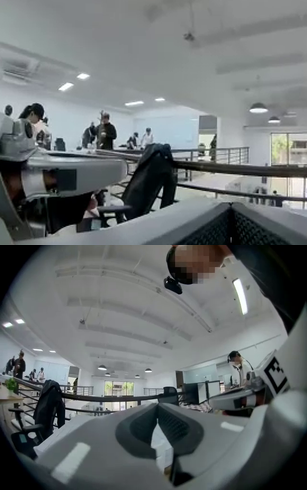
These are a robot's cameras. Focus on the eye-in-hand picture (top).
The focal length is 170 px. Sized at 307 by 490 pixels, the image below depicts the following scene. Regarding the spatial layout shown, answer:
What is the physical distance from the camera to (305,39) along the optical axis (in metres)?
2.230

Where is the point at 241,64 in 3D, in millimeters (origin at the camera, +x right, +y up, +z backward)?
(2090, 1496, -3730)

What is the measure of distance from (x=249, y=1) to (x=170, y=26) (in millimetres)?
1524

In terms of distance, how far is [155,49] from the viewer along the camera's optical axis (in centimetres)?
354.7

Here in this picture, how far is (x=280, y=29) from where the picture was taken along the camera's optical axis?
2273mm

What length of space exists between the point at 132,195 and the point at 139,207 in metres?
0.116

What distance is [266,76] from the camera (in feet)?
12.528

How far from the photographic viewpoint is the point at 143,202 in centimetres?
140.5

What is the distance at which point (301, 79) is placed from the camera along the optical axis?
10.855 ft

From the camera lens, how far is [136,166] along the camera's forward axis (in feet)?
5.301

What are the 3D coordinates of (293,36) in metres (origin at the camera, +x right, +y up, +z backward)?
(2.576, 1.777, -2.303)

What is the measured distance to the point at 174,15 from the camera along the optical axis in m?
2.770

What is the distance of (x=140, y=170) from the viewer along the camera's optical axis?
1.542m

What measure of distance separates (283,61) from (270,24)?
4.076 ft

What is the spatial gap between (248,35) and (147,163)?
295.5 centimetres

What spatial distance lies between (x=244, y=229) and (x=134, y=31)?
11.632ft

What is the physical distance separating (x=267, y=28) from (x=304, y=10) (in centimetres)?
77.3

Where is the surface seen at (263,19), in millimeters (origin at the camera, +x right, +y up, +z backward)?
(1780, 1900, -2284)
